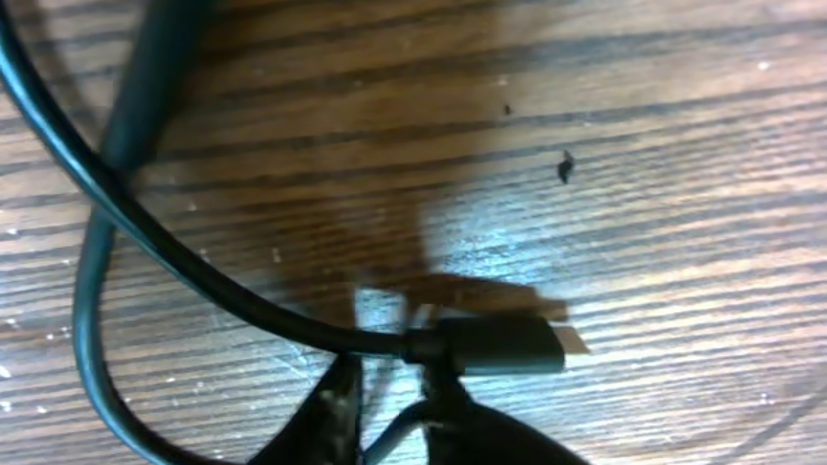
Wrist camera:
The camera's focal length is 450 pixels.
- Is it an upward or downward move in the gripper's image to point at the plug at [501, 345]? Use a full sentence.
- To point right at the plug at [501, 345], the image-frame shift for the gripper is up.
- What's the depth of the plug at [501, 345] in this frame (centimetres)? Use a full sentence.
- As far as I can tell, the plug at [501, 345] is 8.6 cm from the camera.
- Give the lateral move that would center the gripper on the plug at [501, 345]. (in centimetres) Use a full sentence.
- For the fingers to line up with the plug at [501, 345], the hand should shift 2.0 cm right.
